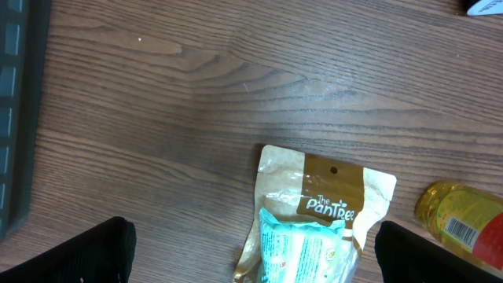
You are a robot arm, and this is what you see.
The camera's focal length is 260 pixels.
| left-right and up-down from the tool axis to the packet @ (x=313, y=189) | Right 0.059 m and down 0.075 m. |
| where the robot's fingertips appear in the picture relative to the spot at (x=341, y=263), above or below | Above. |
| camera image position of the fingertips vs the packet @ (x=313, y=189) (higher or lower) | Lower. |
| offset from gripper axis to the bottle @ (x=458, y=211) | Right 0.190 m and down 0.087 m. |
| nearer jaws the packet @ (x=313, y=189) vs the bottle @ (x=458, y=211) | The packet. |
